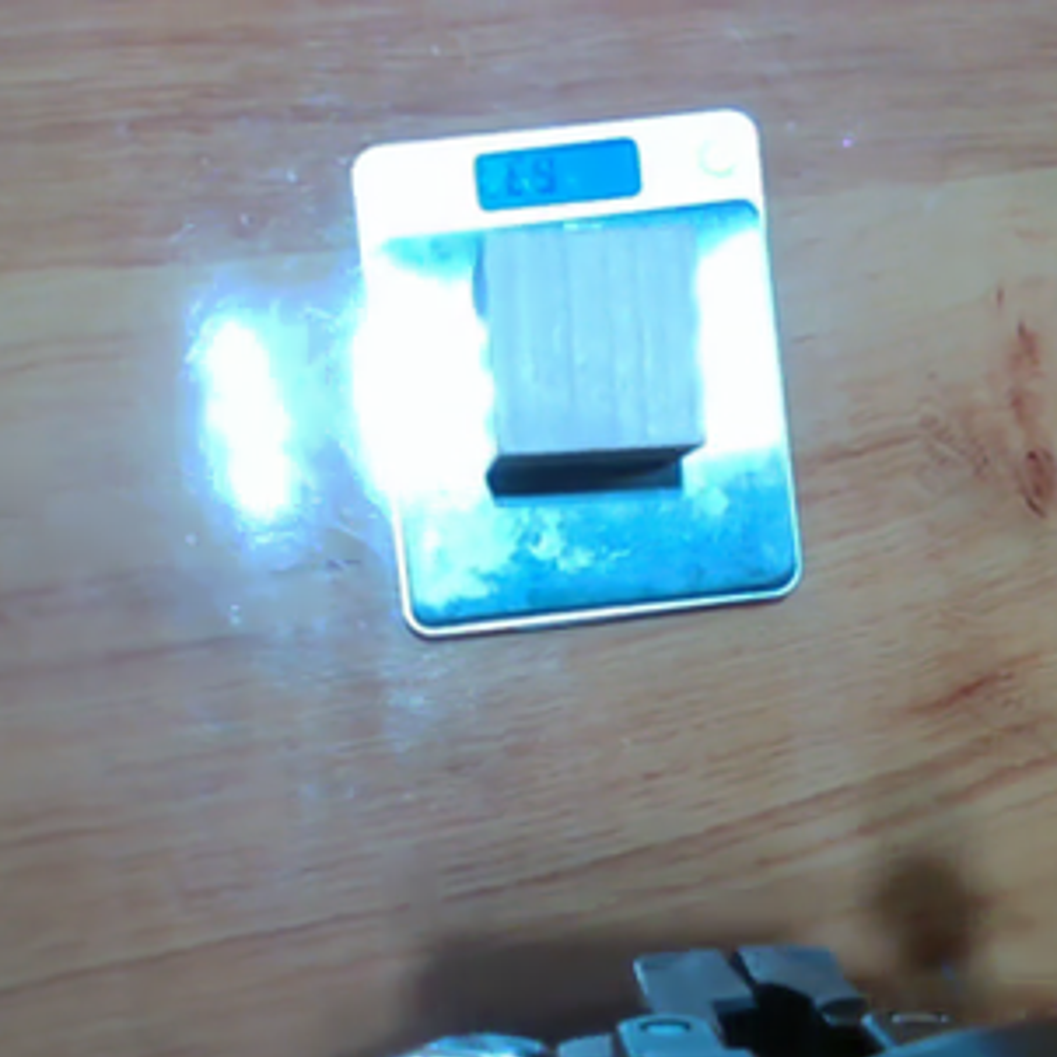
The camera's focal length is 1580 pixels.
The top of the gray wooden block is 6.9 cm above the table.
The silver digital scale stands 6.9 cm high.
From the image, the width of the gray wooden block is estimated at 4.6 cm.
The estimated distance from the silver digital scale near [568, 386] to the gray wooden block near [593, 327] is 1.4 cm.
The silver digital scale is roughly 11.2 cm across.
